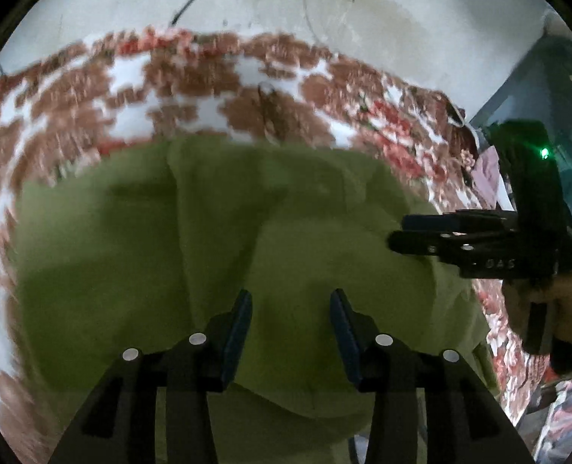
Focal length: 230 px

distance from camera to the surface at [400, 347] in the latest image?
0.069 m

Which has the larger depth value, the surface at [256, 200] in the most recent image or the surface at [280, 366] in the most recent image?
the surface at [256, 200] in the most recent image

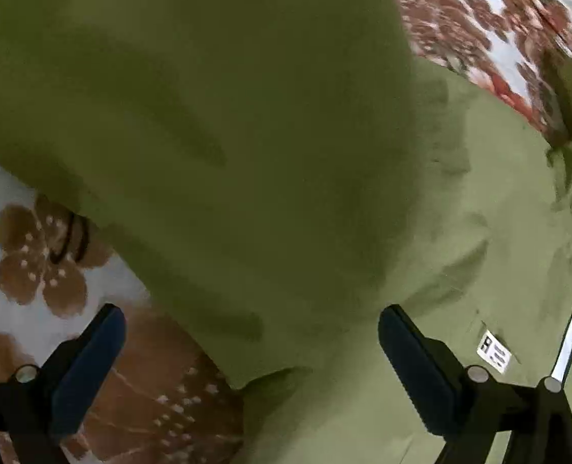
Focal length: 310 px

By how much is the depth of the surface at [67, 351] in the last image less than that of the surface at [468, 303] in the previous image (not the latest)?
0.196 m

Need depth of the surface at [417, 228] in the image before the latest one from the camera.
0.203 m

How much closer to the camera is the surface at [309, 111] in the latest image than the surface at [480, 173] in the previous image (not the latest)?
0.538 m

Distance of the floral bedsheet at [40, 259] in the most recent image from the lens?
0.143 m

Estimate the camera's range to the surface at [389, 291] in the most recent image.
0.167 m

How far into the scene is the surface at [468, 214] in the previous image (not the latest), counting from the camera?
0.171 m

